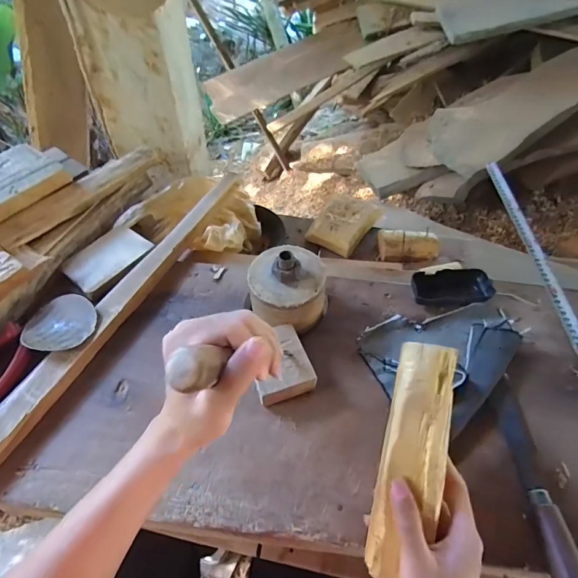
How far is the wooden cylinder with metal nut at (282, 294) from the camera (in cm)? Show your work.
Opposite edges: (297, 246), (298, 333)
Real span ≈ 11.7 cm
Span in the image = √((298 − 297)² + (333 − 246)²) = 87 px
Focal length ≈ 380 px
Depth = focal length × real span ÷ span in the image = 380 × 11.7 ÷ 87 = 51.1 cm
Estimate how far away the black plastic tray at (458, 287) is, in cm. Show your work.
Opposite edges: (411, 288), (493, 286)
Real span ≈ 11.7 cm
Span in the image = √((493 − 411)² + (288 − 286)²) = 82 px
Depth = focal length × real span ÷ span in the image = 380 × 11.7 ÷ 82 = 54.2 cm
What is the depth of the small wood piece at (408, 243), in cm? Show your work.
Opposite edges: (377, 245), (439, 248)
Real span ≈ 11.8 cm
Span in the image = √((439 − 377)² + (248 − 245)²) = 62 px
Depth = focal length × real span ÷ span in the image = 380 × 11.8 ÷ 62 = 72.3 cm
